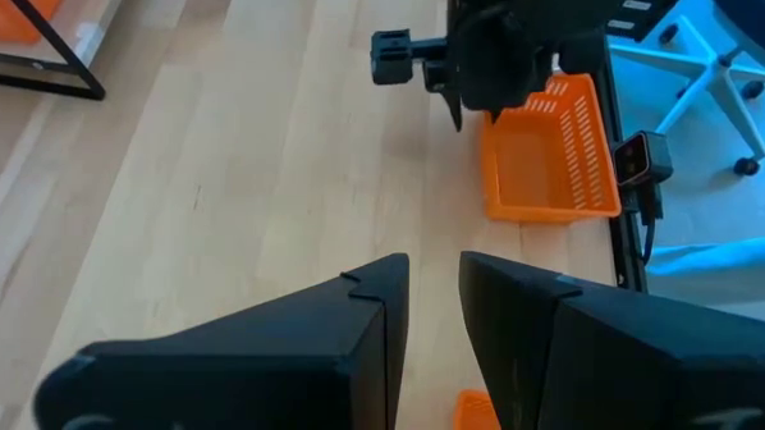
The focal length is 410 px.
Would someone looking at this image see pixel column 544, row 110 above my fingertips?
Yes.
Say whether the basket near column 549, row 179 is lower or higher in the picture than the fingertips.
Higher.
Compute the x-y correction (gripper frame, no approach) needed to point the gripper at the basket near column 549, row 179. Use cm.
Right by 16.6 cm, down by 7.8 cm.
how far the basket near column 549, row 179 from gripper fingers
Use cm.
39.3 cm.
